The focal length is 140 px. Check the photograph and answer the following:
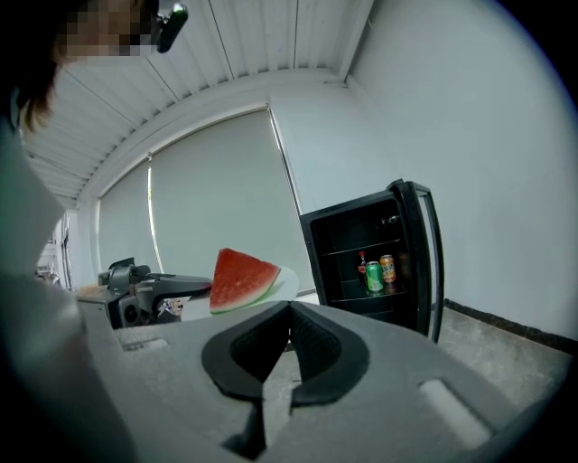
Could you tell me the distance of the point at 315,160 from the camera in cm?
108.5

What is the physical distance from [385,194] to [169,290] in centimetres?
58.5

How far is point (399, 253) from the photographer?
46.0 cm

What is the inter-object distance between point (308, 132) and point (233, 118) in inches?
39.22

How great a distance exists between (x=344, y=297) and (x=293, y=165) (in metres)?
1.024

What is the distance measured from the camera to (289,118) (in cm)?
112.1

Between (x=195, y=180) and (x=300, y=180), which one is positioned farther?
(x=195, y=180)

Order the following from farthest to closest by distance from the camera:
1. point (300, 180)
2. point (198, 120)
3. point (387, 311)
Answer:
point (198, 120) > point (300, 180) > point (387, 311)

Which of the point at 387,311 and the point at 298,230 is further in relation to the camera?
the point at 298,230

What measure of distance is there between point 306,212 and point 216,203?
2.952 feet

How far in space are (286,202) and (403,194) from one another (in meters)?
1.012

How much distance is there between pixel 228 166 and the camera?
1.273 meters

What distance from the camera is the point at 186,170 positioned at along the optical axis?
4.161ft

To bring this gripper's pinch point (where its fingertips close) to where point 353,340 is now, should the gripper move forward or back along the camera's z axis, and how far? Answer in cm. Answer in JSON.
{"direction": "back", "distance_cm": 5.8}

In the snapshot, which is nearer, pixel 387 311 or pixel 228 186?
pixel 387 311

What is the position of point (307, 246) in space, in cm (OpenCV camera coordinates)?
(6.8, 5.5, 51.8)

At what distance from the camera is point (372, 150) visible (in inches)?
43.50

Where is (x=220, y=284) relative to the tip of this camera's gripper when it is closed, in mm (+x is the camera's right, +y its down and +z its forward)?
(-67, 3, 26)

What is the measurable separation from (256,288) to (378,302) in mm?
817

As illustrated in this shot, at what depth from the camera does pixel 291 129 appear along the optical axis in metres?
1.110

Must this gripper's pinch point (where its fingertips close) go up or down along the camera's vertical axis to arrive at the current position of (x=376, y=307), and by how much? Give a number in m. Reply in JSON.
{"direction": "down", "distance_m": 0.374}

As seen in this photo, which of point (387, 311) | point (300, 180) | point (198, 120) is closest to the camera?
point (387, 311)

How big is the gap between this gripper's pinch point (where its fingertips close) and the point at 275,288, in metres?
0.053

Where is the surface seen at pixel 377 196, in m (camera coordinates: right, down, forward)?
(0.297, -0.120, 0.412)

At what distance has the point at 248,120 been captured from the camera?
1309 mm

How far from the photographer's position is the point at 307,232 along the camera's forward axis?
1.695 ft

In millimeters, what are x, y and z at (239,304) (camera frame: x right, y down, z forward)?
(-52, 75, 128)
